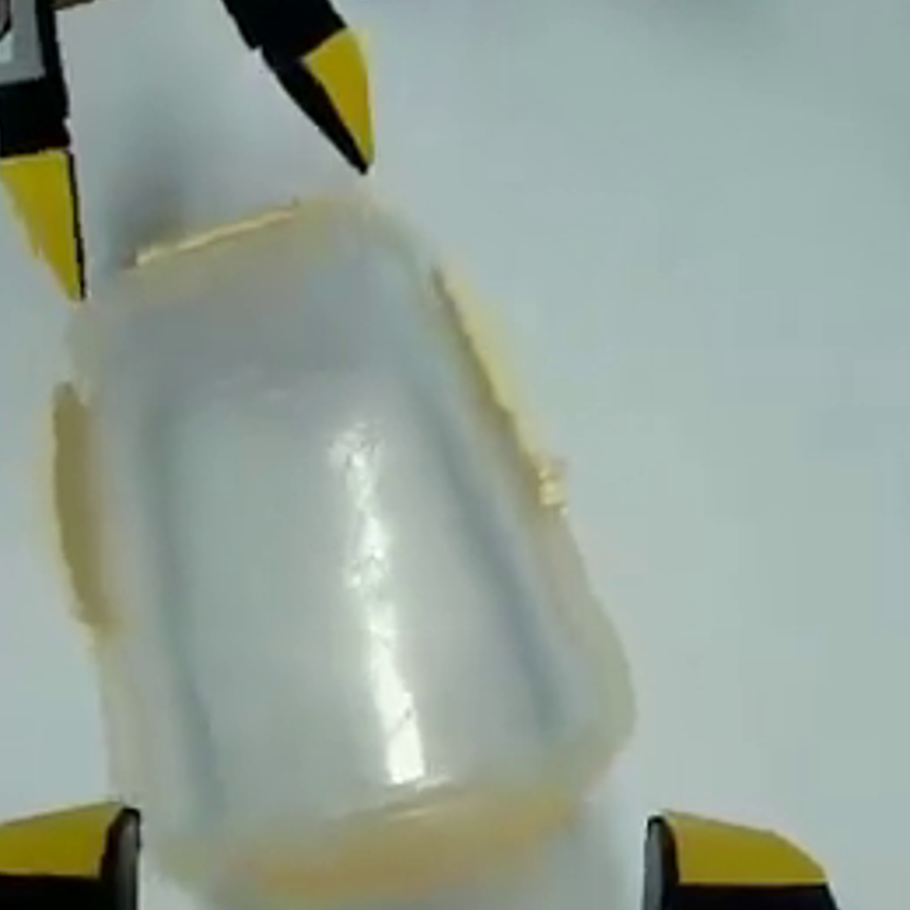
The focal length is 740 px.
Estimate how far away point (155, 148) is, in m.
0.37
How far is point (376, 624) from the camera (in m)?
0.23
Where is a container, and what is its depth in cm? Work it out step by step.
Location: (323, 565)
Opposite edges: (86, 615), (562, 499)
Size in the image = √((562 − 86)² + (615 − 499)²) = 490 px
Real size ≈ 16.7 cm
Distance = focal length × real size ÷ size in the image = 740 × 16.7 ÷ 490 = 25.2 cm
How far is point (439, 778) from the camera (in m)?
0.20
